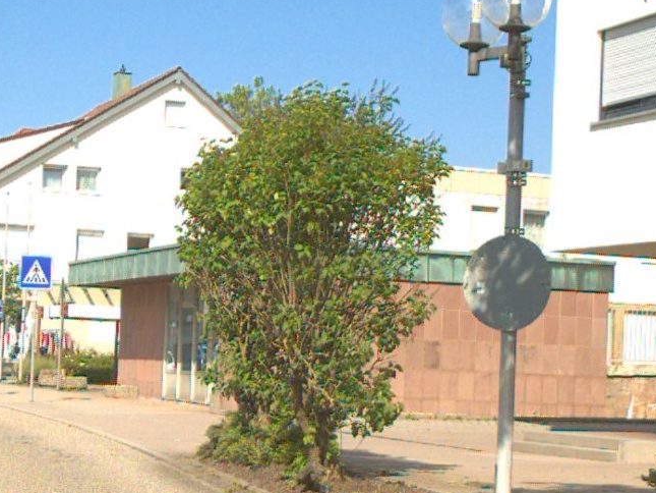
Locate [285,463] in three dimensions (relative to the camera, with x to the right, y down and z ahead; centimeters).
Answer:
(-45, 222, 1756)

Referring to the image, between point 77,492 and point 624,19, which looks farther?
point 624,19

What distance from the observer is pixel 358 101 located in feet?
51.0

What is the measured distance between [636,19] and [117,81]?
55455 millimetres

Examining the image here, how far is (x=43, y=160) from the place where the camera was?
68.1m

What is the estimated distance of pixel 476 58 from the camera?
11.2 m

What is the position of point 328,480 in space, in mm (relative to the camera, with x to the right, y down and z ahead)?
(-2, 2103, 15528)

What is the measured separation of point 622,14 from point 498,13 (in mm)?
12395

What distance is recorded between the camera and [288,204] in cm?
1501

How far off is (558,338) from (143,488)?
2154 centimetres

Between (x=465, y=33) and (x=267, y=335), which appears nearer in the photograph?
(x=465, y=33)

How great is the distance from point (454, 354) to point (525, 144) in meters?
24.9

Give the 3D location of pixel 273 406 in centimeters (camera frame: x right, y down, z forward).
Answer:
(-60, 168, 1801)

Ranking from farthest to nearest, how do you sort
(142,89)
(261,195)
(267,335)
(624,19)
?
(142,89), (624,19), (267,335), (261,195)

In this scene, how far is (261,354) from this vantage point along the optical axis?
17.9 meters

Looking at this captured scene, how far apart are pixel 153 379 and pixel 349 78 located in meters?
27.3

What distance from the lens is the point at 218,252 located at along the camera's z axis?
17921 millimetres

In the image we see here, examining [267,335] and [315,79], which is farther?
[267,335]

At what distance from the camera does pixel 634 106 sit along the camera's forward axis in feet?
75.0

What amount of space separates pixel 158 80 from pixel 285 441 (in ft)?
175

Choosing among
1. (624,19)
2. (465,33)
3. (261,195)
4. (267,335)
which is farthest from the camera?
(624,19)

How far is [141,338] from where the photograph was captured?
43.4m

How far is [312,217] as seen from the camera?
613 inches
